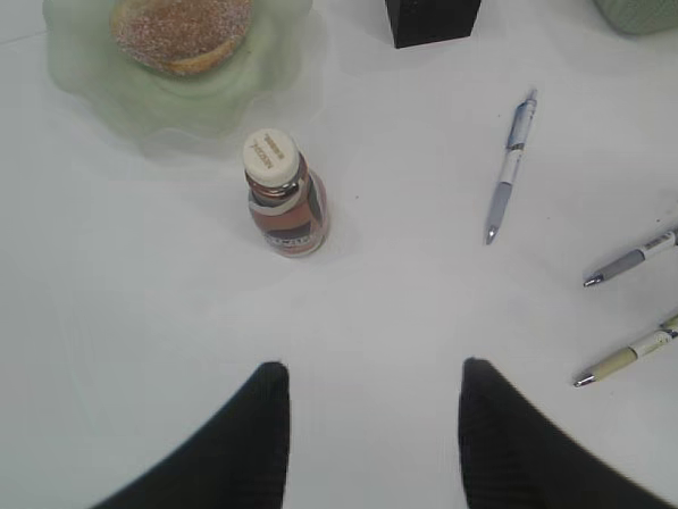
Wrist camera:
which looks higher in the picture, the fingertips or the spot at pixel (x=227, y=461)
the fingertips

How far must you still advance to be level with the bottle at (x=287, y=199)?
24.0 cm

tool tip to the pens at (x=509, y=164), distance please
40.1 cm

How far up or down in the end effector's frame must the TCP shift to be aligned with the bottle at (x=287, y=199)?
down by 2.2 cm

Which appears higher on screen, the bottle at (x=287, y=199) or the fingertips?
the bottle at (x=287, y=199)

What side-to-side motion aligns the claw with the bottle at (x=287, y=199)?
left by 5.2 cm

